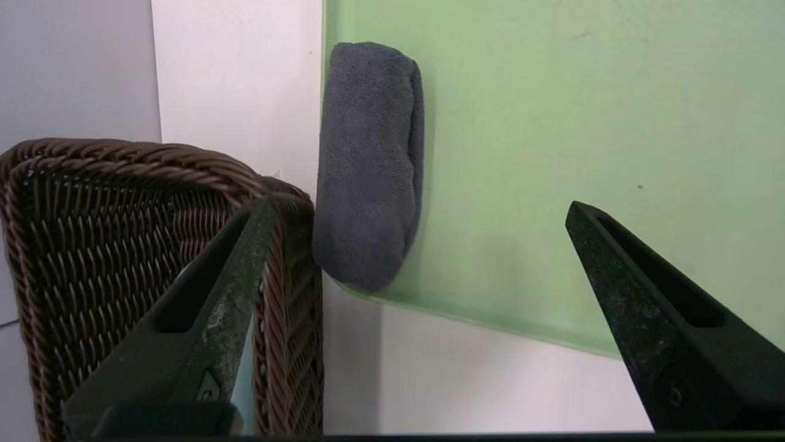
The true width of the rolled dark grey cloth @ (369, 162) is 58 millimetres.
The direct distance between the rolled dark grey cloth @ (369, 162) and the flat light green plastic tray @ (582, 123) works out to 109 millimetres.
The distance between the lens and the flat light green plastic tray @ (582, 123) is 198 millimetres.
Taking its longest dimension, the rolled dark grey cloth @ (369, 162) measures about 128 millimetres.
